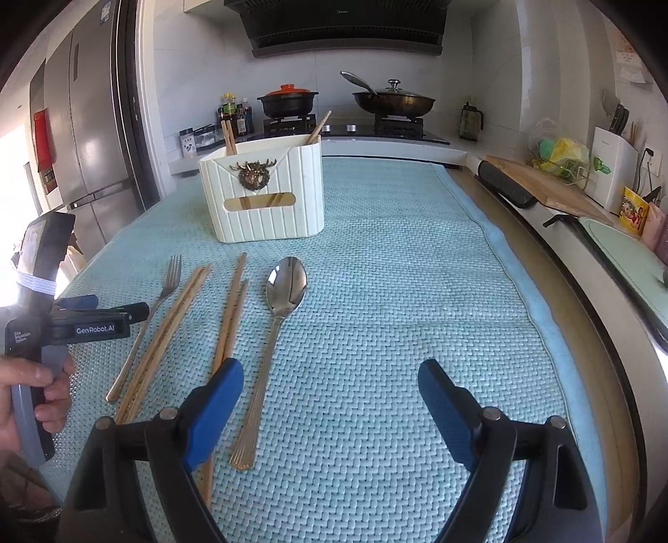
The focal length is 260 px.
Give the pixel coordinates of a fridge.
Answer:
[92,125]

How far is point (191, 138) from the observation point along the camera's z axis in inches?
28.59

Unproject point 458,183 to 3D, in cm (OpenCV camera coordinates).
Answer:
(31.2, -25.5, 52.8)

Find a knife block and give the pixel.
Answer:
(614, 167)

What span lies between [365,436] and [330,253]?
213 mm

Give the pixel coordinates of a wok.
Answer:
[393,102]

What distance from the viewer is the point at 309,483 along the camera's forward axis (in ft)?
0.404

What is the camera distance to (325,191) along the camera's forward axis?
1.538 feet

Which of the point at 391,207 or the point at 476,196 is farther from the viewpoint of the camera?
the point at 476,196

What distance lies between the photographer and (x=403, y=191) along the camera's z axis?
1.536 feet

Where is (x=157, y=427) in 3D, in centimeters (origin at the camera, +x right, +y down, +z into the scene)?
(-5.2, 4.2, 5.6)

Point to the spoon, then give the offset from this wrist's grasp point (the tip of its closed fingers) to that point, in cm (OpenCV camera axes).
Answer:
(286, 288), offset (-4.1, -3.7, 10.8)

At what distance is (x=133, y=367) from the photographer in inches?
7.25

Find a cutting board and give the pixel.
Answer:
(543,184)

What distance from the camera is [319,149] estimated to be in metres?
0.278

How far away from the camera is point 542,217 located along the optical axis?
29.2cm

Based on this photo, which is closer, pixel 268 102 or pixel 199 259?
pixel 199 259

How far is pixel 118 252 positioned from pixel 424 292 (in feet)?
1.690

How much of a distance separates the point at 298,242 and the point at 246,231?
72 mm

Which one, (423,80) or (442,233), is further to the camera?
(423,80)

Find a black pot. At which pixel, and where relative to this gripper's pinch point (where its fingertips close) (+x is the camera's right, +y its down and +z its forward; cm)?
[288, 102], offset (-15.6, -73.6, 64.1)

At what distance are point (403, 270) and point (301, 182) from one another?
0.518ft

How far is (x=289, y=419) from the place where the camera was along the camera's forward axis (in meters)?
0.158
